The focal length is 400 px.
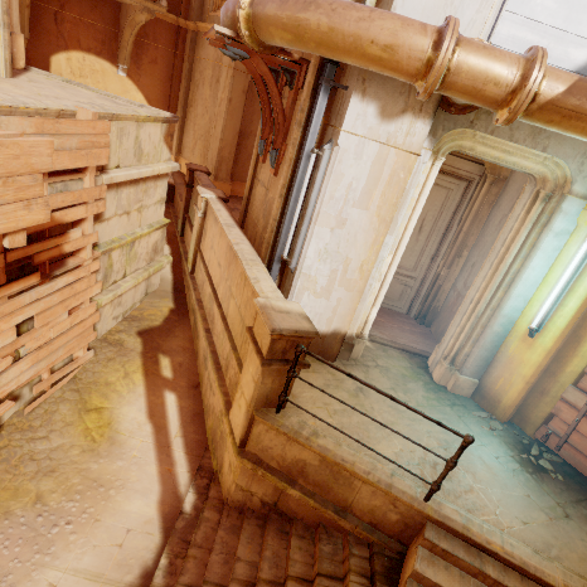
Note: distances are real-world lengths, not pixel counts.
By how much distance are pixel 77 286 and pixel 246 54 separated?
418 centimetres

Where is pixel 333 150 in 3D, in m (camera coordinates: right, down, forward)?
(0.49, -1.74, 5.20)

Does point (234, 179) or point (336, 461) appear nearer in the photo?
point (336, 461)

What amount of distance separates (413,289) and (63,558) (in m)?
7.56

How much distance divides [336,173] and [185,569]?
526cm

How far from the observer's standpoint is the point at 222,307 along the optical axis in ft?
22.3

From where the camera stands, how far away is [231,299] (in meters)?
6.37

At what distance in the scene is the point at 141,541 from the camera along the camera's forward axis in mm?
5059

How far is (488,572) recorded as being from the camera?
12.3 ft

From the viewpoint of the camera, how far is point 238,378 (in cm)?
555

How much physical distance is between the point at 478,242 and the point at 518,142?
2.82 m

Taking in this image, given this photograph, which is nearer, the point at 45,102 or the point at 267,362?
the point at 267,362

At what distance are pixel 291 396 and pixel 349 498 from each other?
1430 mm

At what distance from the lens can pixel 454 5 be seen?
4623 millimetres

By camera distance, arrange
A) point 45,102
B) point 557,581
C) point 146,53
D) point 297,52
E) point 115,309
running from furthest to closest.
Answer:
point 146,53, point 115,309, point 297,52, point 45,102, point 557,581

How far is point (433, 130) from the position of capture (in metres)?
5.16

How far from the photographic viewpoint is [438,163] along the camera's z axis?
542cm

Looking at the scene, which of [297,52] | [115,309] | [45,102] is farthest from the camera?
[115,309]

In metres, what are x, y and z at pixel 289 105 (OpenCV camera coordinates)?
(-0.06, -2.71, 6.19)

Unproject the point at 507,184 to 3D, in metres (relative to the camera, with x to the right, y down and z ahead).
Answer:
(3.77, -1.88, 7.34)

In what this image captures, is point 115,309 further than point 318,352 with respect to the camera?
Yes

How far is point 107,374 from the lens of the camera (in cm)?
724

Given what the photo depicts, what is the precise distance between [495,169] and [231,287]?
17.0 feet
